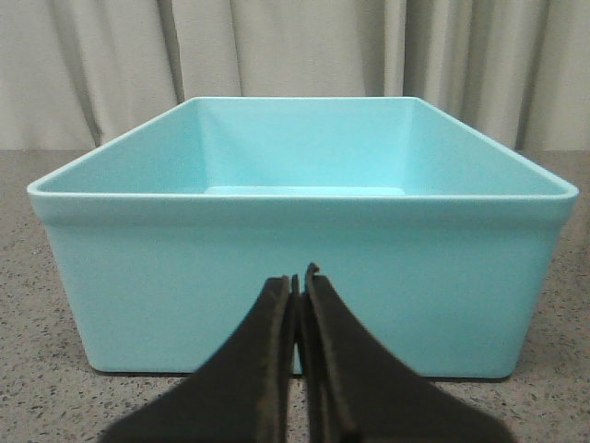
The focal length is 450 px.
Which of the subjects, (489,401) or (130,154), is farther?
(130,154)

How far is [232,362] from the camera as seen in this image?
76 mm

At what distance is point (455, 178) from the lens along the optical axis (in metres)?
0.331

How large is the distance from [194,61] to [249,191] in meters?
0.237

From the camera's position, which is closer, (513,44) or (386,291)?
(386,291)

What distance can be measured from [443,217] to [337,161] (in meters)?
0.310

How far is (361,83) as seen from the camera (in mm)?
650

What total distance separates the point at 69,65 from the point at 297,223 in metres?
0.587

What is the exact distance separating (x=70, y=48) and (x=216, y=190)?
0.338 metres

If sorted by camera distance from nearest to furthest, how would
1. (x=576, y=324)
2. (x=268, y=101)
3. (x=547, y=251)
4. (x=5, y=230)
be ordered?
(x=547, y=251), (x=576, y=324), (x=5, y=230), (x=268, y=101)

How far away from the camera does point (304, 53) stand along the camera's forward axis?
2.080 feet

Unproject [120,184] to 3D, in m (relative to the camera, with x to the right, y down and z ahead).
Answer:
(-0.111, -0.011, 0.287)

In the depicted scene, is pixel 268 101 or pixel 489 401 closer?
pixel 489 401

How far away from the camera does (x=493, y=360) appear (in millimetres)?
221

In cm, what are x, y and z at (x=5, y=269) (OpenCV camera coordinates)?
(-21.4, 5.1, 33.7)

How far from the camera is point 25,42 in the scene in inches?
24.60

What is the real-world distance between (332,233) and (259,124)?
308 mm

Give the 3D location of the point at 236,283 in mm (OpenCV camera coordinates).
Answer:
(-27, 38, 205)

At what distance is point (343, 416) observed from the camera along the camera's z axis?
0.198 feet

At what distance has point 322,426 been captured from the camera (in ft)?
0.262

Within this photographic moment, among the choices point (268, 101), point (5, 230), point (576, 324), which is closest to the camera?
point (576, 324)

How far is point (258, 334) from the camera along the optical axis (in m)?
0.087

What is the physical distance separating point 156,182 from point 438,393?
1.021 feet
